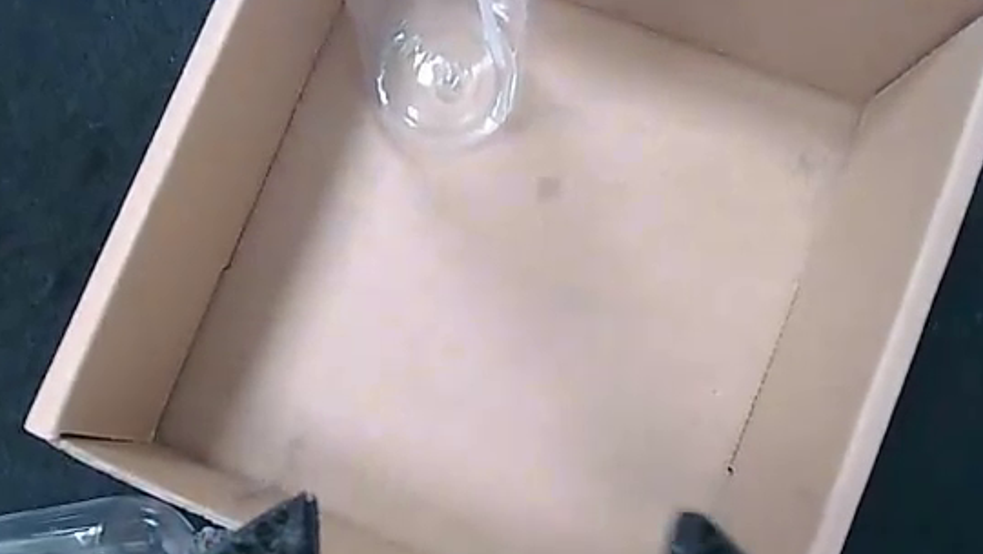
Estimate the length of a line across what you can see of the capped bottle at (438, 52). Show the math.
Actual span: about 4.2 cm
Edge pixels: (361, 52), (523, 52)
Apparent span = 523 - 361 = 162 px
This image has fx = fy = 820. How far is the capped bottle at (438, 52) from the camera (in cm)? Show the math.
Depth = focal length * actual span / apparent span = 820 * 4.2 / 162 = 21.3 cm
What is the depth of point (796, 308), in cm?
20.1
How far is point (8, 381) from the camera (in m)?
0.23
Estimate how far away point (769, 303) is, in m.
0.21
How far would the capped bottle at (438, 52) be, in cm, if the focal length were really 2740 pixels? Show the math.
Depth = focal length * actual span / apparent span = 2740 * 4.2 / 162 = 71.0 cm
